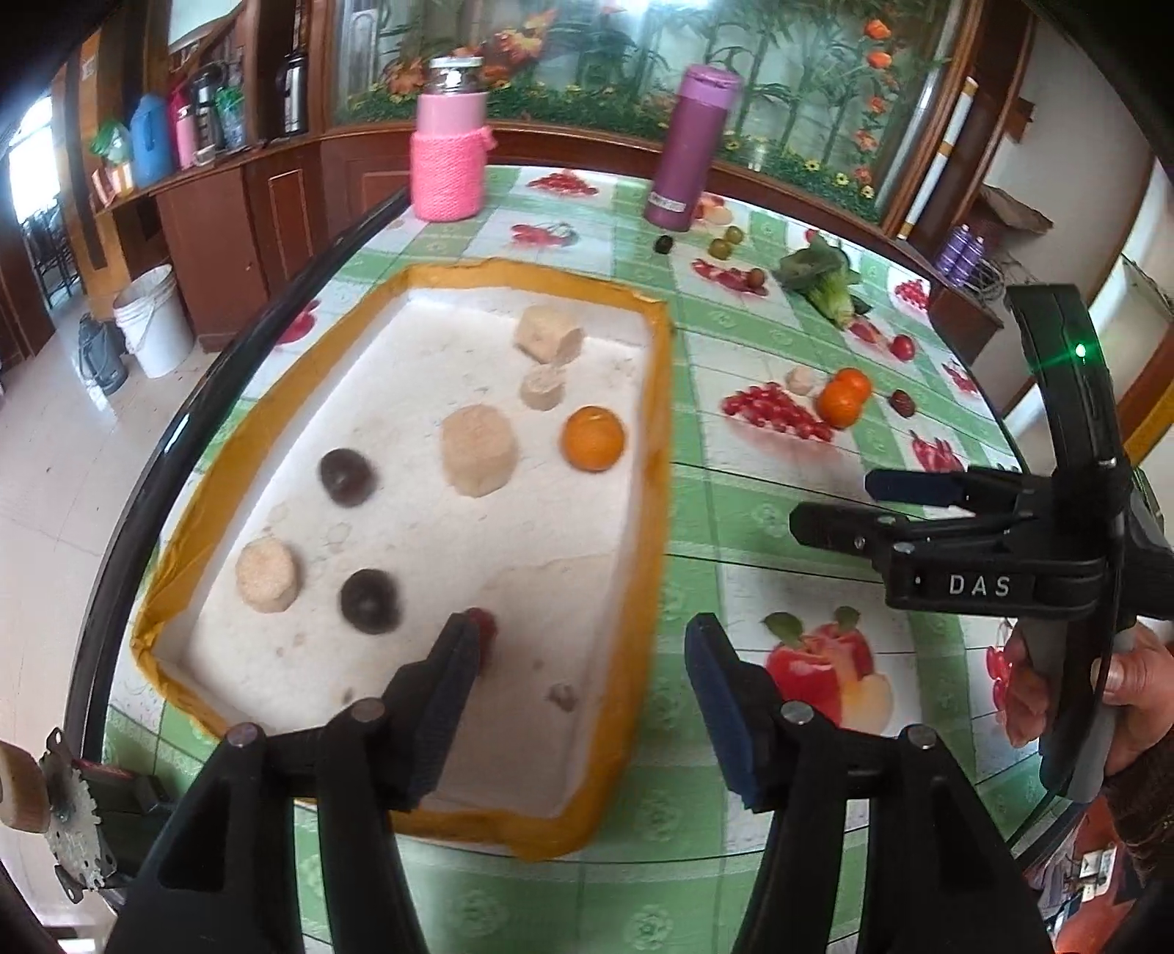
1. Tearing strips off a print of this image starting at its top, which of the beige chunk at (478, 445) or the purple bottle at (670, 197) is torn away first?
The purple bottle.
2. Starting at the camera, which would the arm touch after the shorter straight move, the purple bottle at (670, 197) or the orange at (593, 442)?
The orange.
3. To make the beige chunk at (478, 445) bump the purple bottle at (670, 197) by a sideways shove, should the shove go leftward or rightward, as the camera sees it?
Rightward.
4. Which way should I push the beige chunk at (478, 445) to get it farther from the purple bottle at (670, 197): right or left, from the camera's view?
Left.
